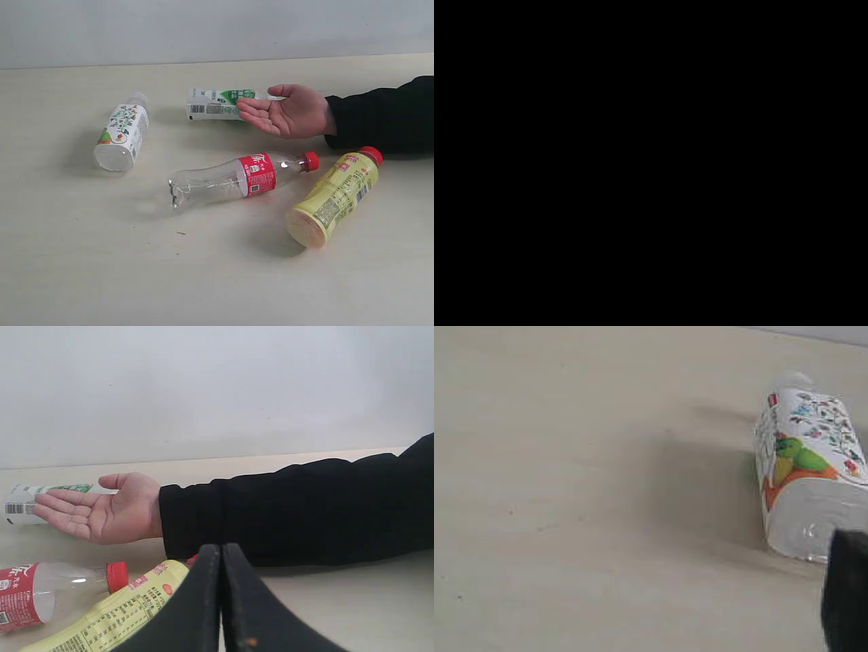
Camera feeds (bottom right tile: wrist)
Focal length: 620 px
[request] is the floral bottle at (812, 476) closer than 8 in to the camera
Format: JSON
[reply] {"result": false}
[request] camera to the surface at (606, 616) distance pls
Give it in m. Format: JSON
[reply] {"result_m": 0.343}
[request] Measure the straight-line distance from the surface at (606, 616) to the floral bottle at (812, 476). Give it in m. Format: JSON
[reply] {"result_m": 0.142}
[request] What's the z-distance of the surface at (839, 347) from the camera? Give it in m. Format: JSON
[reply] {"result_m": 0.676}
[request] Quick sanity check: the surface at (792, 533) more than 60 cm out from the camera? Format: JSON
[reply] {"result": false}
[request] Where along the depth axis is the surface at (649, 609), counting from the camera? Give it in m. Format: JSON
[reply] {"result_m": 0.352}
